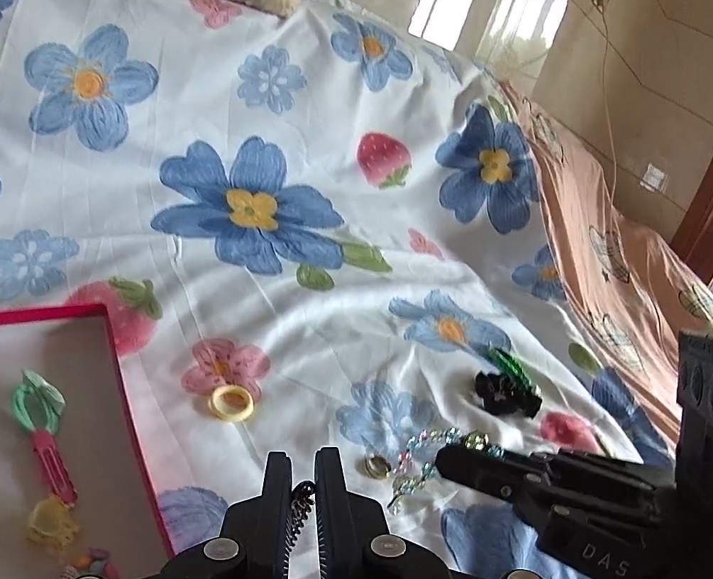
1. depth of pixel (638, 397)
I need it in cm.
68.2
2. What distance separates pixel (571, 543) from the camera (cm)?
12.6
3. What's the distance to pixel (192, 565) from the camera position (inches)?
2.5
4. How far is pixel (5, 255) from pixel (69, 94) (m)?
0.215
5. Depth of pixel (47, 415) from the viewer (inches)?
9.4
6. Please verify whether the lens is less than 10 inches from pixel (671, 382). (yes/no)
No.
